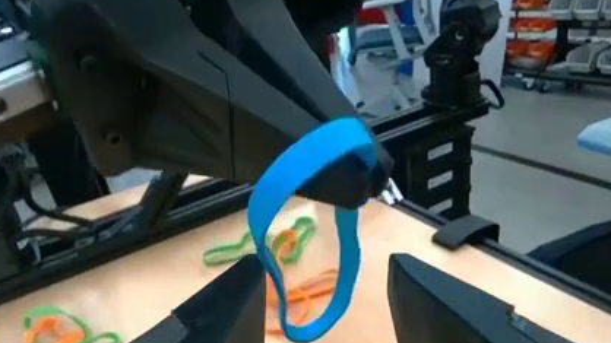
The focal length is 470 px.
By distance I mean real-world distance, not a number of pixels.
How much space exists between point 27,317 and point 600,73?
134.70 inches

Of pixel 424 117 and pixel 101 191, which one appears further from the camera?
pixel 101 191

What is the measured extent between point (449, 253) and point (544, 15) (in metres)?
3.452

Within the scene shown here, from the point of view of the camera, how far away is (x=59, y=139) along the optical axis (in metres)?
0.740

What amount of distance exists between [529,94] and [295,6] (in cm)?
355.8

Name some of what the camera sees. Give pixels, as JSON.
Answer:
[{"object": "blue rubber band", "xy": [306, 248]}]

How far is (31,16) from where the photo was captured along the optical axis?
0.104 m

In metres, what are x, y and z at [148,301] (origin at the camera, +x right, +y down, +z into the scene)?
(-0.135, 0.111, 0.395)

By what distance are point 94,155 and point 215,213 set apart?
0.389m

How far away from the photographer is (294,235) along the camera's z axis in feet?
1.489

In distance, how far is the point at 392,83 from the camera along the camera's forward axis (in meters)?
3.295

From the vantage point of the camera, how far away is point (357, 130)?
0.104 meters

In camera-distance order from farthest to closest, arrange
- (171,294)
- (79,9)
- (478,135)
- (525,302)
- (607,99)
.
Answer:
(607,99) > (478,135) > (171,294) > (525,302) > (79,9)

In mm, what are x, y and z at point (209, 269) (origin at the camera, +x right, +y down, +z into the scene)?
(-88, 90, 427)

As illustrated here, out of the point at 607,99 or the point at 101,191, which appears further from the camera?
the point at 607,99

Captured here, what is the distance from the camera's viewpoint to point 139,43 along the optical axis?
0.107 m

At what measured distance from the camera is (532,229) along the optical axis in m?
1.842

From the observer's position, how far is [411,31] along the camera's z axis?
3015 mm
